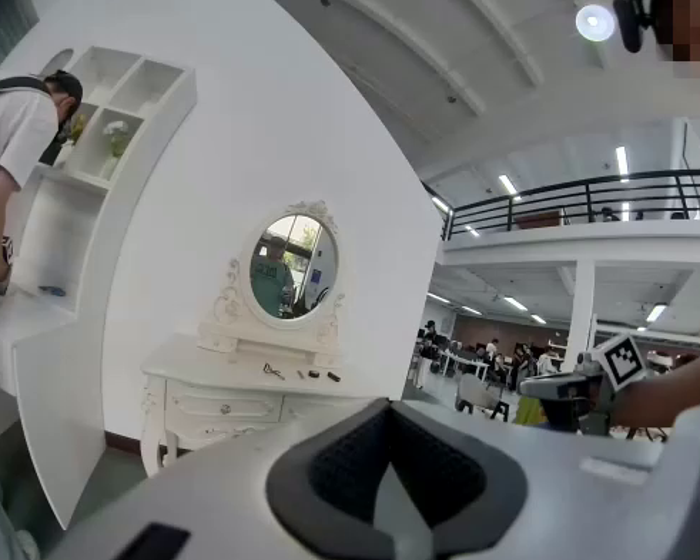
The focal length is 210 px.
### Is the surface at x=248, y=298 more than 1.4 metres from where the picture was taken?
no

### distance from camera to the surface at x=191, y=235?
0.86 metres

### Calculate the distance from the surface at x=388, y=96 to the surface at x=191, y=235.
4.34 metres

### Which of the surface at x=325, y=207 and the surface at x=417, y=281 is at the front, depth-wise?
the surface at x=325, y=207

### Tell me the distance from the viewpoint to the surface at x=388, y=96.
3.36 metres

